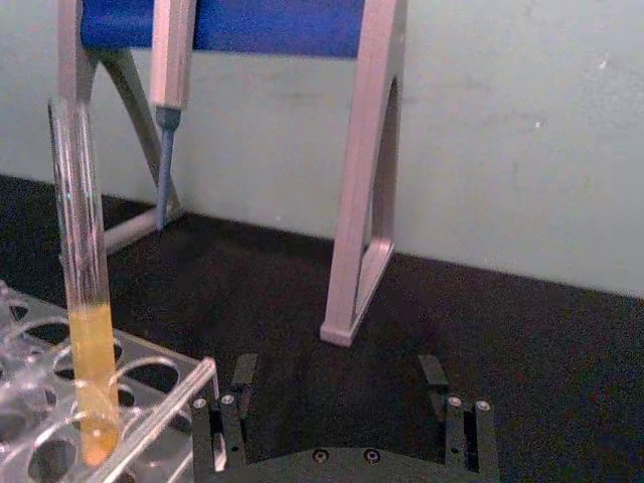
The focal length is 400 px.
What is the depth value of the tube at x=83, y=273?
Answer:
182 millimeters.
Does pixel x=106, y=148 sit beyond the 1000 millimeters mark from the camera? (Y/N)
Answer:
N.
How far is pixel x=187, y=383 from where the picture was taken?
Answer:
171 millimeters.
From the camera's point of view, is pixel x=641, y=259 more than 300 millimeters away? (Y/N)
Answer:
Y.
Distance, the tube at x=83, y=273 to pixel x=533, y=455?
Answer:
263 millimeters.
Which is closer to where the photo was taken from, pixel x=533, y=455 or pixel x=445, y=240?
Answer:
Pixel x=533, y=455.
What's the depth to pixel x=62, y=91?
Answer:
350 millimeters.
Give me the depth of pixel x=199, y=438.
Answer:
123 millimeters.
